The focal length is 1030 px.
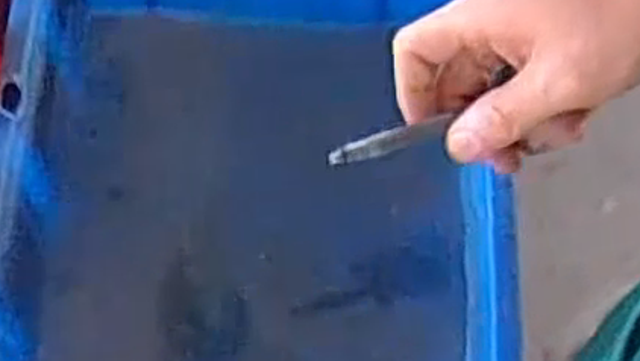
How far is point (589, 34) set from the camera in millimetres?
459

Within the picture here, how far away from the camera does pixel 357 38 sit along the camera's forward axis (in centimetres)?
76.0

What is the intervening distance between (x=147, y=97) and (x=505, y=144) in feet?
1.11

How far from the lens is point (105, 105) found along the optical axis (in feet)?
2.42

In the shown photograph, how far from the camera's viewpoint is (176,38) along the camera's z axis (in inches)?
28.95

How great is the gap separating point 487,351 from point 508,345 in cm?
1.5

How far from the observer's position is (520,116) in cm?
47.5

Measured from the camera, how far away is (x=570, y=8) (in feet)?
1.51

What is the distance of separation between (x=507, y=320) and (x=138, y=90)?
12.93 inches

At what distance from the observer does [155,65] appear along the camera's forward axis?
29.05 inches

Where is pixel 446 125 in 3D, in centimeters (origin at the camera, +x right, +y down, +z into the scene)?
(6.0, -2.6, 49.7)

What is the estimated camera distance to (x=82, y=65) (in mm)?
713

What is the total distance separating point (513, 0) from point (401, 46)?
0.185ft

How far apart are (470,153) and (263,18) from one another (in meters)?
0.29

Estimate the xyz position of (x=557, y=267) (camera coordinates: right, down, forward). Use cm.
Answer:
(33.8, 12.6, 149.5)

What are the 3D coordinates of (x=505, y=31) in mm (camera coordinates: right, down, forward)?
(84, -67, 476)

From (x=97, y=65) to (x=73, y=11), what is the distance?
4.1 cm

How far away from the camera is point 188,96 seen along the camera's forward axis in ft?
2.48
